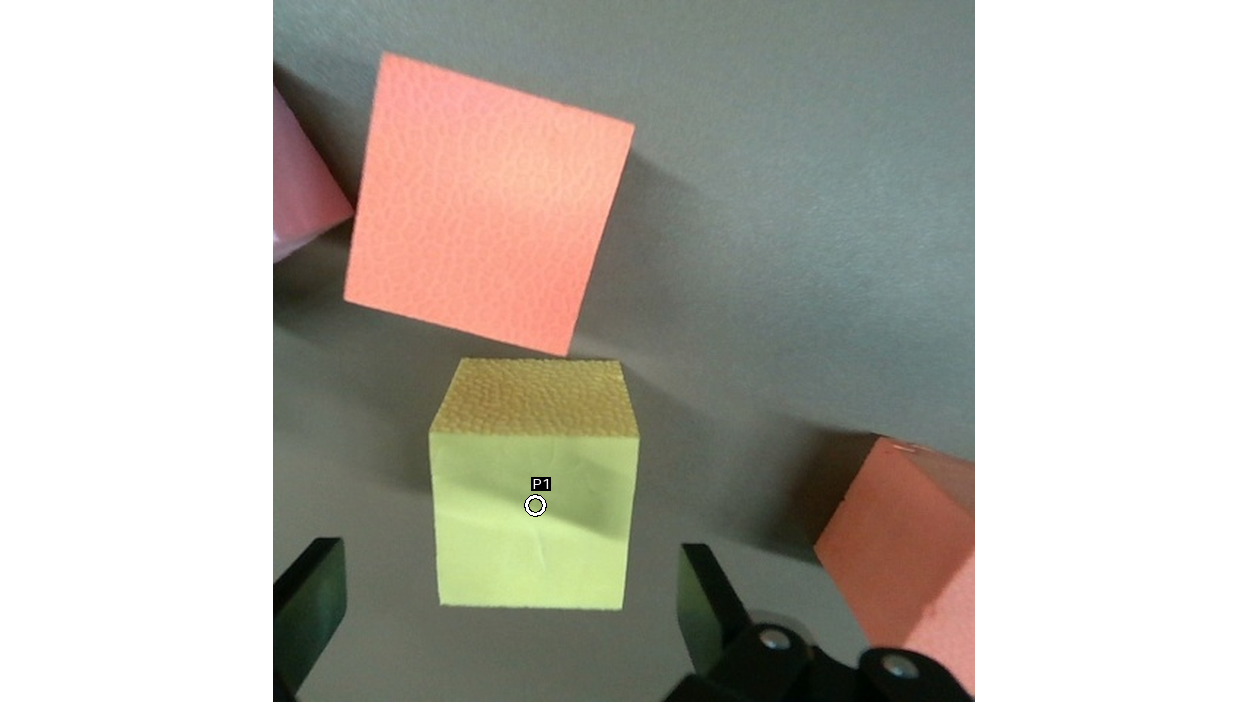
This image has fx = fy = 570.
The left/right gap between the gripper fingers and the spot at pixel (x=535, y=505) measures 0.007 metres to the right.
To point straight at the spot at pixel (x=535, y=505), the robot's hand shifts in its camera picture up.
